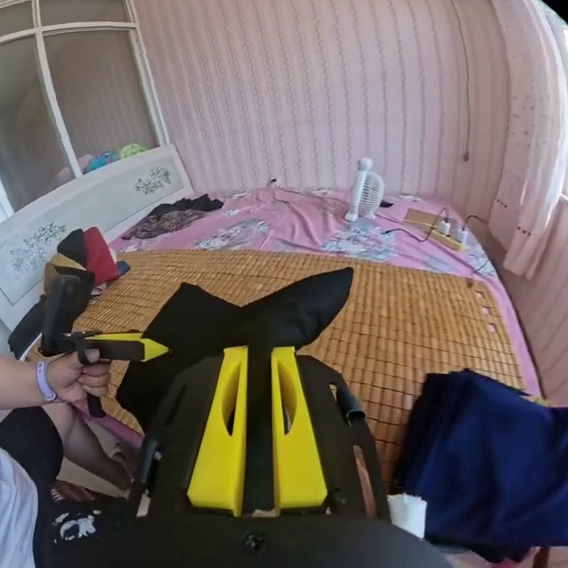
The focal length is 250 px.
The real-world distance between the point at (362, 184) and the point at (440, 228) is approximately 15.4 in.
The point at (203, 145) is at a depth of 73.8 in.
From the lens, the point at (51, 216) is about 40.7 in away.
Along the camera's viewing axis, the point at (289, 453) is 2.3 in out.
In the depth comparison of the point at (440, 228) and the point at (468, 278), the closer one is the point at (468, 278).
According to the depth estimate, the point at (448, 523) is 6.3 in from the camera.
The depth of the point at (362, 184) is 43.8 in.
